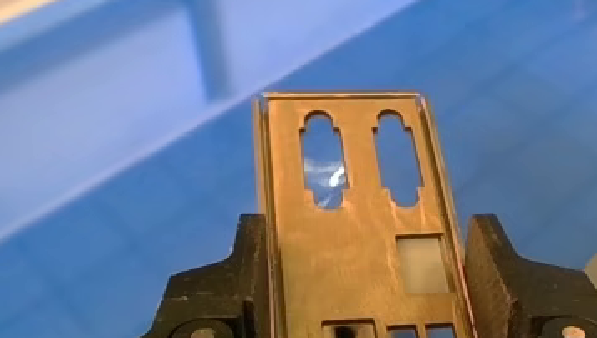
Prompt: the camera and point (241, 164) less than 10 cm apart?
Response: no

Prompt: the camera and point (572, 213) less than 10 cm apart?
Response: no

Prompt: the camera and point (27, 124) less than 45 cm apart?
Response: yes

Prompt: the camera and point (164, 260) less than 47 cm apart?
Response: yes

Prompt: the camera and point (335, 317) less than 9 cm apart?
Response: no

